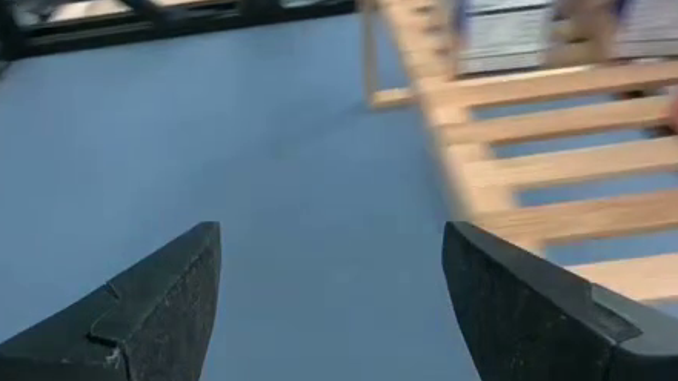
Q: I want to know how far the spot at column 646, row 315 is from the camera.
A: About 6.9 cm.
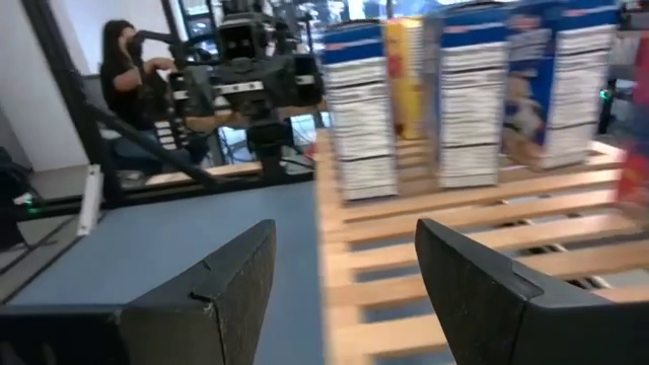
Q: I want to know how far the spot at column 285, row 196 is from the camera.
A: About 70.0 cm.
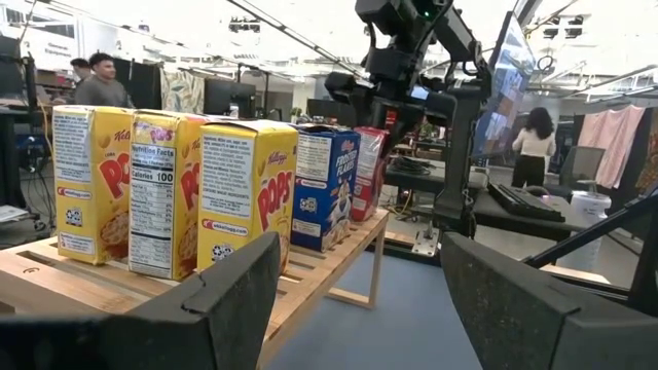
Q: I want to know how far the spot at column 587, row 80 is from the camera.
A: About 427.7 cm.
